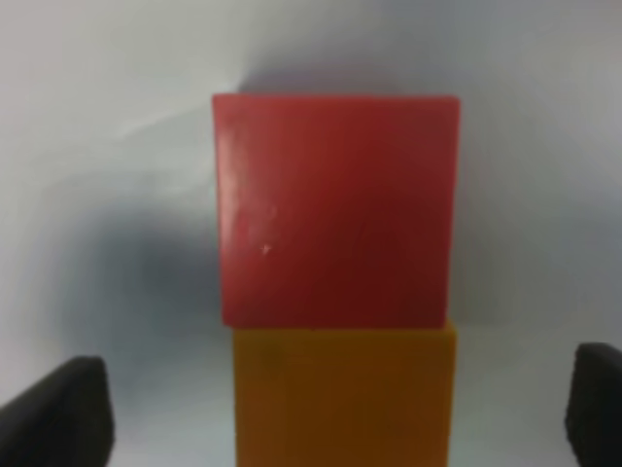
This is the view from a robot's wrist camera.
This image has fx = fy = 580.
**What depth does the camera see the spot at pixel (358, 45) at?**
Maybe 12.2 cm.

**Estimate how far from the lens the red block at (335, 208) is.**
The red block at (335, 208) sits about 9.2 cm away.

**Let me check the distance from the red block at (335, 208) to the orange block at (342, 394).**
Looks like 3.2 cm.

